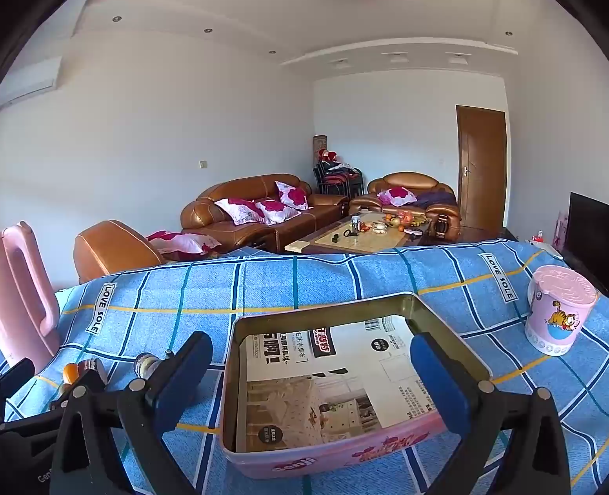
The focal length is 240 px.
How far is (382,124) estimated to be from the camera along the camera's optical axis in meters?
3.714

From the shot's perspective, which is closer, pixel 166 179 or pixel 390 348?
pixel 390 348

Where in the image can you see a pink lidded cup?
(559,309)

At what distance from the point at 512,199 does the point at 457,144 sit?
1334mm

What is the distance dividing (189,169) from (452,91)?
420.5 cm

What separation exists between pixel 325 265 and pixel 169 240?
1255mm

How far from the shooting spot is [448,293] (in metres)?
0.281

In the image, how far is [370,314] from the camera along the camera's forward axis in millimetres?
264

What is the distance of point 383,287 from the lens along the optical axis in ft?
0.983

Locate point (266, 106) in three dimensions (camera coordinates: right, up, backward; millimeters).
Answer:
(-574, 2133, -3172)

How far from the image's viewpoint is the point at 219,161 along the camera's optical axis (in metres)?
2.672

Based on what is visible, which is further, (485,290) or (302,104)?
(302,104)

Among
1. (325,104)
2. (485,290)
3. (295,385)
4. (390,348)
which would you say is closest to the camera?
(295,385)

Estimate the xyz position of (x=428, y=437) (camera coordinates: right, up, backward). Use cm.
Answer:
(9.5, -14.4, -12.3)

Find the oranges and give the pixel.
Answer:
(70, 372)

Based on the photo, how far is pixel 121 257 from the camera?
838 mm

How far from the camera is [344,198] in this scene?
3.515 metres

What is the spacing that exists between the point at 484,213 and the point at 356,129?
2.732 meters

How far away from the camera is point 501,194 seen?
3.027 metres
